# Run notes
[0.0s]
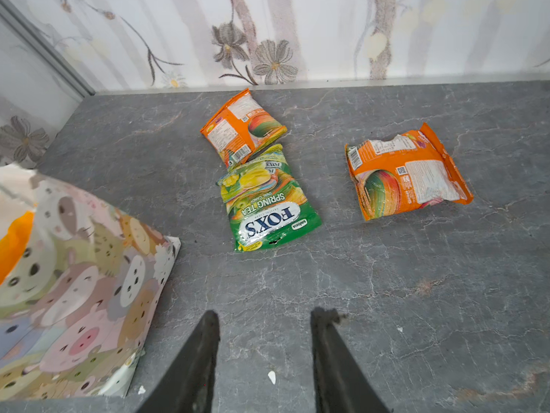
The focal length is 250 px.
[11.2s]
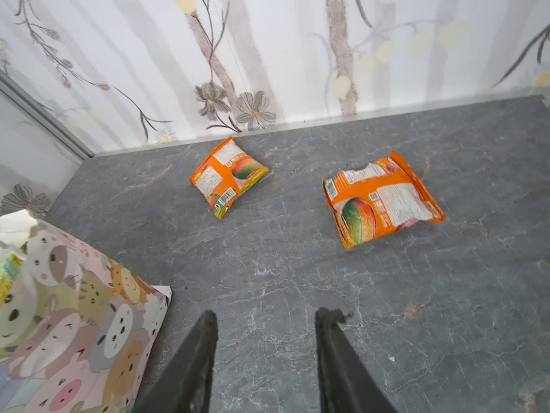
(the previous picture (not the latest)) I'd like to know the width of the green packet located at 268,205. Around 12.3 cm across.
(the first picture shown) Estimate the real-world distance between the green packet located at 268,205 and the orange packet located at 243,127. I get 16.5 cm.
